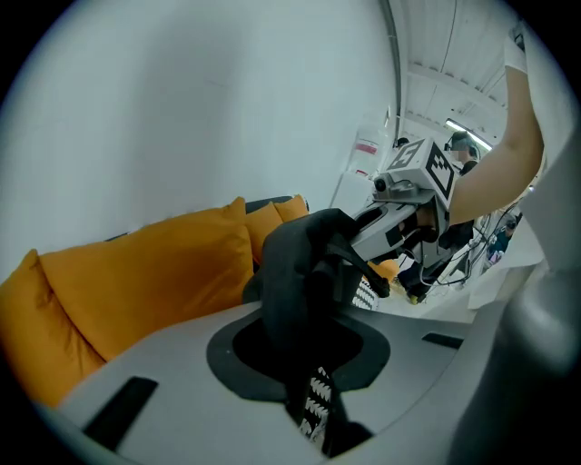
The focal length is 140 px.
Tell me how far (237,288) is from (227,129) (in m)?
0.446

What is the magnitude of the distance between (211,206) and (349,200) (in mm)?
1127

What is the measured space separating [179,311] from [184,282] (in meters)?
0.061

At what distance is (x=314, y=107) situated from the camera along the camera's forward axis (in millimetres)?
518

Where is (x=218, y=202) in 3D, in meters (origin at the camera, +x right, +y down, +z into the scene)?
(-0.249, -0.098, 0.429)

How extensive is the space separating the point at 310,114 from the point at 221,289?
76.5cm

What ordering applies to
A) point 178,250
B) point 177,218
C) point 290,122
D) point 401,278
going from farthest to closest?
point 401,278
point 290,122
point 177,218
point 178,250

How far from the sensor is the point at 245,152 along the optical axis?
41.0 centimetres

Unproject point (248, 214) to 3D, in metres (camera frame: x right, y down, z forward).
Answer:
(-0.147, -0.057, 0.450)

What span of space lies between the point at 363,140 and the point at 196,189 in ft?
4.128

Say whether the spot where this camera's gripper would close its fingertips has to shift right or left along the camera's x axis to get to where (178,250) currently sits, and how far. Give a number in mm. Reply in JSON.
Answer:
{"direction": "left", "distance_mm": 228}

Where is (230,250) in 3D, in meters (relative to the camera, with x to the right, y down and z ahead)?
(-0.146, 0.044, 0.307)

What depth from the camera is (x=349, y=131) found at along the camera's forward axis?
2.906 feet

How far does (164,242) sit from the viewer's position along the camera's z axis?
8.07 inches

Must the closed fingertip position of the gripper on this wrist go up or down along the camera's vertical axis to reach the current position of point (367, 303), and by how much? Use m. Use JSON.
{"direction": "down", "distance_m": 0.294}

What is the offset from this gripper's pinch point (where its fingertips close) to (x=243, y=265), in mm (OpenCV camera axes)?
(-134, 36, 235)

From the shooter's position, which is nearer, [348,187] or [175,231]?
[175,231]

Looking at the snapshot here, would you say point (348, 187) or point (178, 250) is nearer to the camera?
point (178, 250)

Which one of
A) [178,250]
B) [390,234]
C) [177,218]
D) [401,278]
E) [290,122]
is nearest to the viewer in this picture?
[390,234]

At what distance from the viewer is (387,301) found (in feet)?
3.258

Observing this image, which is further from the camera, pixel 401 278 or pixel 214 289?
pixel 401 278

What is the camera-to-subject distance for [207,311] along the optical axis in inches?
9.76

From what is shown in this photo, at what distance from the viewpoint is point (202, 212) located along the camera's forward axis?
0.973 ft

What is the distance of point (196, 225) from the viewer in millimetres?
261

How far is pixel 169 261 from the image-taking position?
0.205 meters

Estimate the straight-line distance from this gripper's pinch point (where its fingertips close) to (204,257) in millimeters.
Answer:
241

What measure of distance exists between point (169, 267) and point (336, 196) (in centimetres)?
131.7
